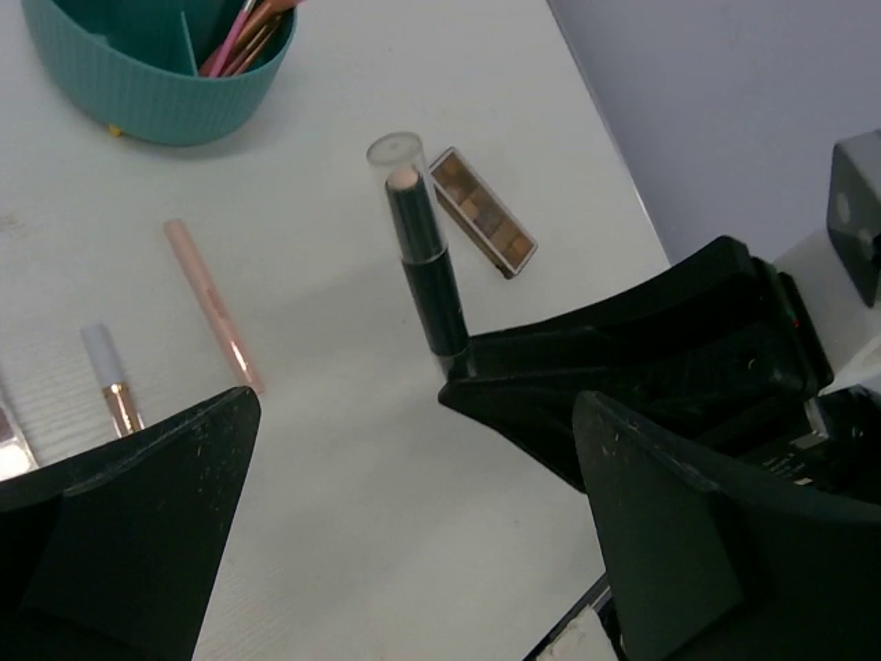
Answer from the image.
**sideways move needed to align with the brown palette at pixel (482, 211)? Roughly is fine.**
To line the gripper up with the brown palette at pixel (482, 211), it needs to move 5 centimeters right.

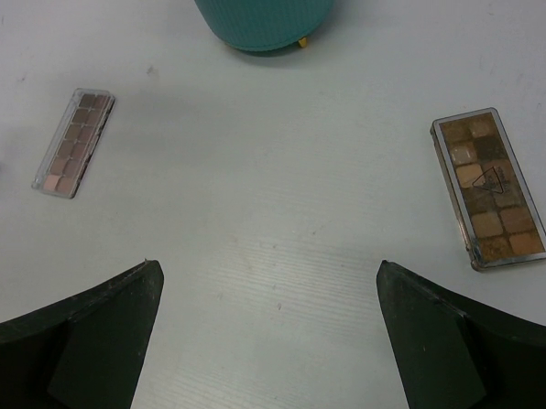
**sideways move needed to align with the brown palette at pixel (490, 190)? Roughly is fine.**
To line the gripper up with the brown palette at pixel (490, 190), it needs to move 17 centimeters right.

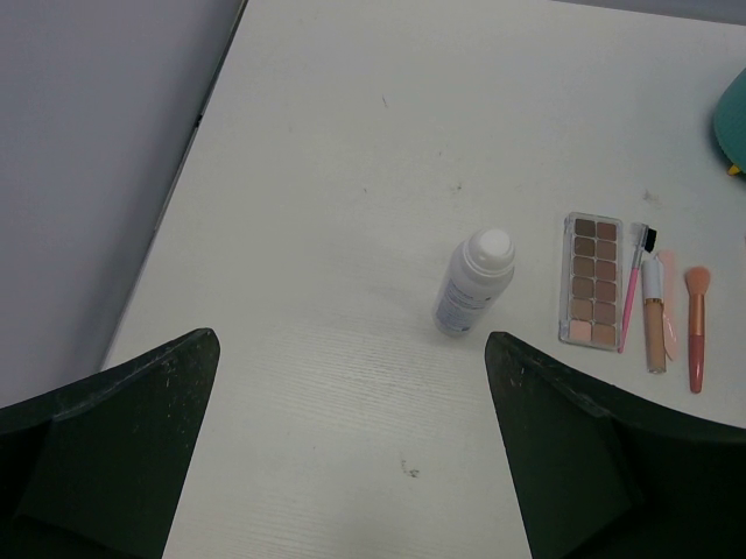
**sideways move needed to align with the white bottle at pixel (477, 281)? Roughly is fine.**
To line the gripper up with the white bottle at pixel (477, 281), it needs to move 7 centimeters right.

